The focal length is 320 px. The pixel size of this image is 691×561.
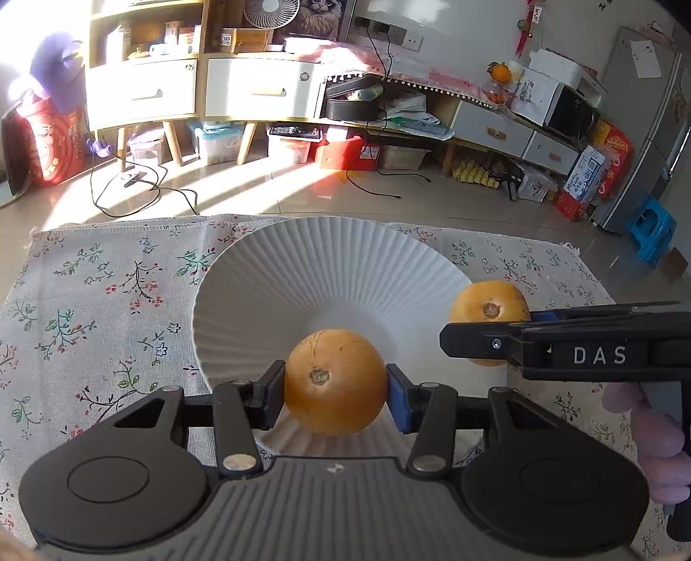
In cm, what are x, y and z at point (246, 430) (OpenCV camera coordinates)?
(-2.2, 3.3, 7.2)

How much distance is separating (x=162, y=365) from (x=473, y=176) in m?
1.524

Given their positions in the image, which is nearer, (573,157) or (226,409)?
(226,409)

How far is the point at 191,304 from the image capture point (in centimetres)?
22.0

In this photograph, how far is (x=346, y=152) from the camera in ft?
3.554

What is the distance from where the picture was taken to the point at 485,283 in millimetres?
169

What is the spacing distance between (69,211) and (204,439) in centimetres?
100.9

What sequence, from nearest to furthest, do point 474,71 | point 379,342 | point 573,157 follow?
point 379,342 < point 474,71 < point 573,157

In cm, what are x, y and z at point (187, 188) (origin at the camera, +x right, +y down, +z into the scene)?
(-46.6, -33.7, 89.9)

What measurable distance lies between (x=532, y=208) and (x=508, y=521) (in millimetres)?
1752

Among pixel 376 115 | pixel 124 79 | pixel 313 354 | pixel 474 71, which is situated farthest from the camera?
pixel 474 71

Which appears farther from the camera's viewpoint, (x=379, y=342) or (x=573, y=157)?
(x=573, y=157)

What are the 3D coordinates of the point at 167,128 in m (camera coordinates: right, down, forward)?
(-0.552, -0.551, 0.853)

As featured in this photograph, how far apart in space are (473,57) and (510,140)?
435 mm

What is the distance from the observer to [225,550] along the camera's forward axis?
0.121ft

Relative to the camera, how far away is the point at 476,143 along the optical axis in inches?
45.84

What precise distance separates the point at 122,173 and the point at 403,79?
1024 millimetres

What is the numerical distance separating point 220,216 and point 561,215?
1.895 metres

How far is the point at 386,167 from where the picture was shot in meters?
1.202

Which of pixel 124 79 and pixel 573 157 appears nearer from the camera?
pixel 124 79

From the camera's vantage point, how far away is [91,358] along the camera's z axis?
172 millimetres

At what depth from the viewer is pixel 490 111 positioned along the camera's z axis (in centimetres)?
104.8

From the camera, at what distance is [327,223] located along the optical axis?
26.9 cm
